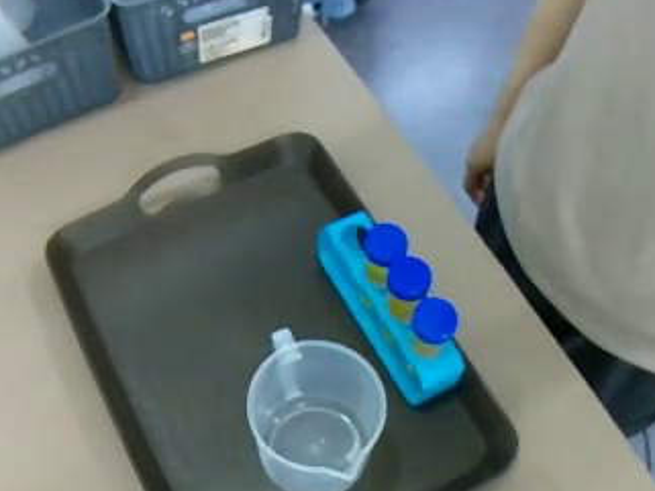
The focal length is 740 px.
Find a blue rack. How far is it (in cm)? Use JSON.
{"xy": [423, 377], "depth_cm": 58.6}
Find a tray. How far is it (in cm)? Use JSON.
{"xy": [178, 286], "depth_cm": 65.6}
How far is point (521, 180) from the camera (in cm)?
70.3
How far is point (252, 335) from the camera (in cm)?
64.2
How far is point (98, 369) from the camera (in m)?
0.588
